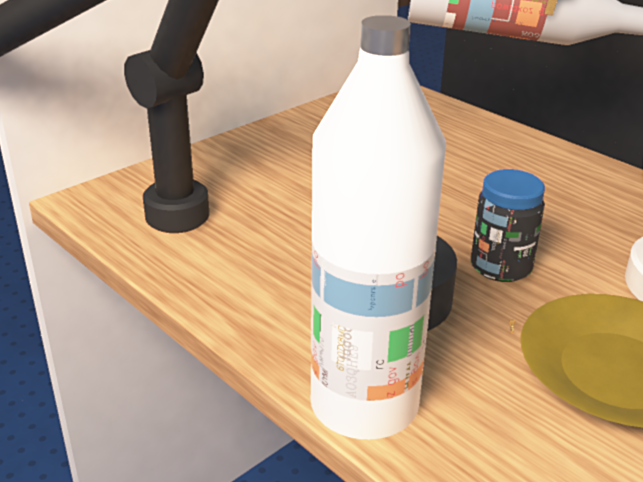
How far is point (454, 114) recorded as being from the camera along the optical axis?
1.142 meters

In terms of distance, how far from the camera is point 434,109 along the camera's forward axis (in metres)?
1.156

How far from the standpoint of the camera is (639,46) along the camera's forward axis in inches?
44.20

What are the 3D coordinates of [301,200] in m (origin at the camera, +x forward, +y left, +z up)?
(0.934, 0.023, 0.046)

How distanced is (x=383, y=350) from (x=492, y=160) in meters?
0.509

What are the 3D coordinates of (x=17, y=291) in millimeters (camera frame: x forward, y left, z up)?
(1882, 698, -116)

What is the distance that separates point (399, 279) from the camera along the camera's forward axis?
54.9 cm

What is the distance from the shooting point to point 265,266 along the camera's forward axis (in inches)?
32.34

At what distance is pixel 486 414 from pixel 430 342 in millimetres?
95

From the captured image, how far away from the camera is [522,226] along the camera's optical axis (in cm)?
76.2

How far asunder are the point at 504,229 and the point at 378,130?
0.305 metres

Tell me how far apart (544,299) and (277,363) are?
26.8 cm

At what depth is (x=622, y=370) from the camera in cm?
69.1

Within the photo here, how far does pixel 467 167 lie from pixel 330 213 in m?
0.510

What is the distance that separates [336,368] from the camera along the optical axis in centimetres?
59.9

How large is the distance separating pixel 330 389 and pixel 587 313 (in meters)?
0.272

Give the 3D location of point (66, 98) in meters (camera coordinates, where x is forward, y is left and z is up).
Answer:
(0.903, 0.282, 0.158)

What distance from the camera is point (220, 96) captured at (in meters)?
1.054
